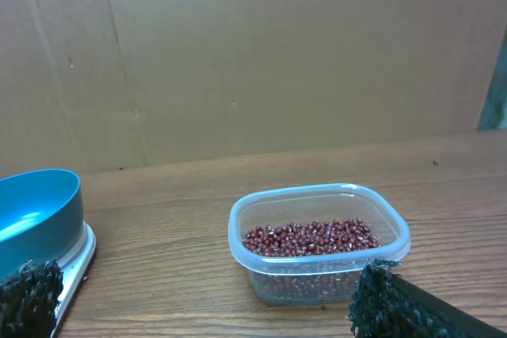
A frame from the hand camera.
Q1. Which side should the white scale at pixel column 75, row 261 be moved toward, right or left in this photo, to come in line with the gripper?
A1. Right.

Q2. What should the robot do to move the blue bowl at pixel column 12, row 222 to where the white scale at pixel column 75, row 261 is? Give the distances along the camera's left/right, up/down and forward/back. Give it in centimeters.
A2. 10.7 centimeters to the right, 3.8 centimeters down, 4.8 centimeters back.

